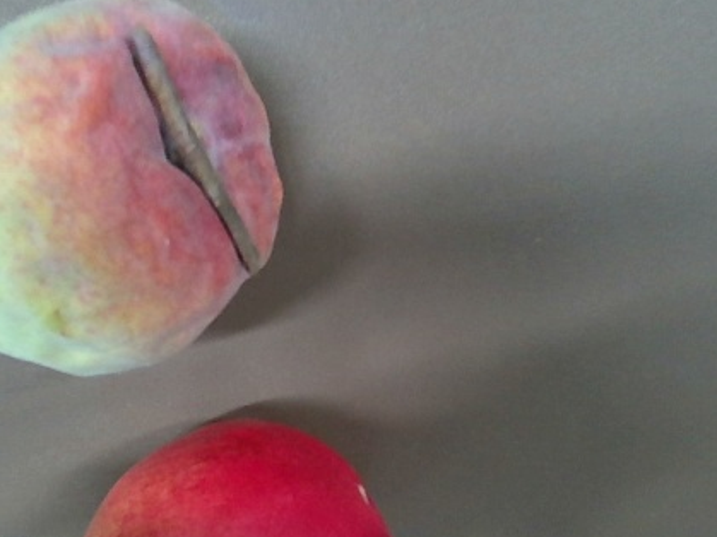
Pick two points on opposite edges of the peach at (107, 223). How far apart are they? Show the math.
Physical span: about 6.6 cm
Edges: (8, 24), (173, 353)
Span in pixels = sqrt((173 - 8)^2 + (353 - 24)^2) = 368 px
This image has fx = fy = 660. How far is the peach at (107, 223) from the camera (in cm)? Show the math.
Depth = focal length * physical span / span in pixels = 660 * 6.6 / 368 = 11.8 cm
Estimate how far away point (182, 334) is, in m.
0.127
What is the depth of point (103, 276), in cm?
11.2
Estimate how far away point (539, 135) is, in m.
0.176
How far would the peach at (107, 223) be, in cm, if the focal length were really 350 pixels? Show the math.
Depth = focal length * physical span / span in pixels = 350 * 6.6 / 368 = 6.3 cm
